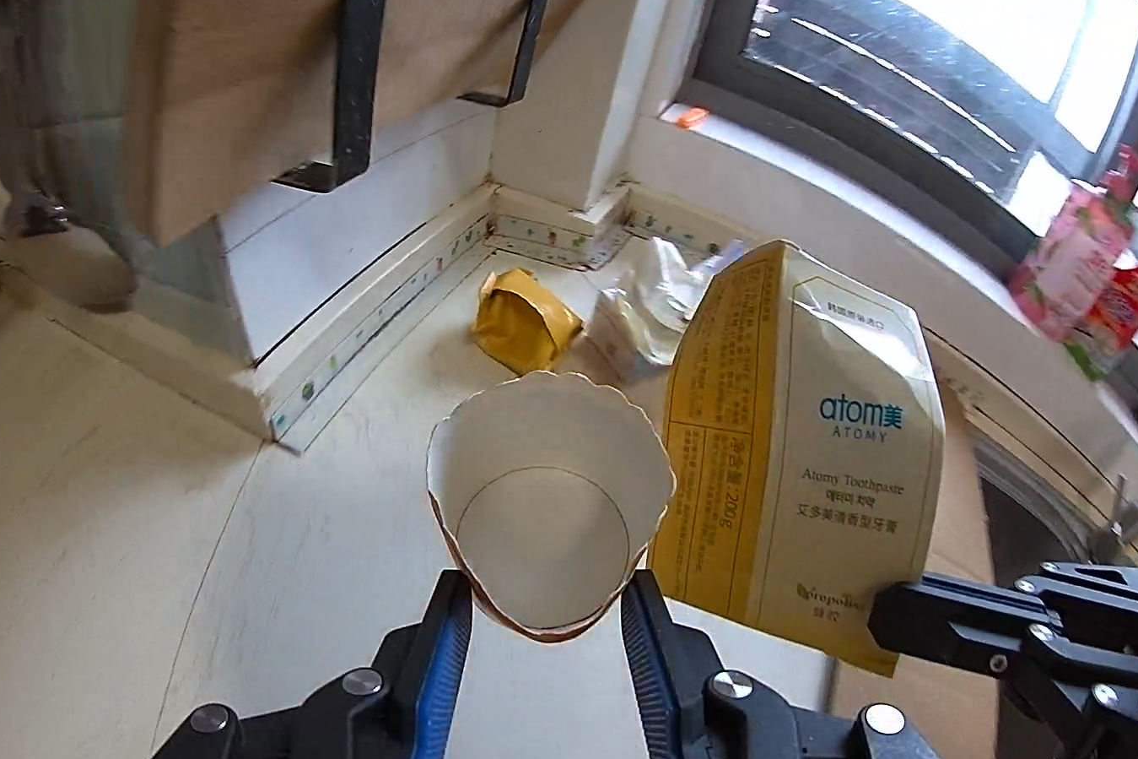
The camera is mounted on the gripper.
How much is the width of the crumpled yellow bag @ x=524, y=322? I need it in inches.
Just about 2.4 in.
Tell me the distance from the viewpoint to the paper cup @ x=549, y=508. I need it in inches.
Looks like 4.7 in.
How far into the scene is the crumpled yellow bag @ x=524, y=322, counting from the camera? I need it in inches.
That's 11.9 in.
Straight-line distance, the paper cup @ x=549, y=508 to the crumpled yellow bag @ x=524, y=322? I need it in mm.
Just about 203 mm.
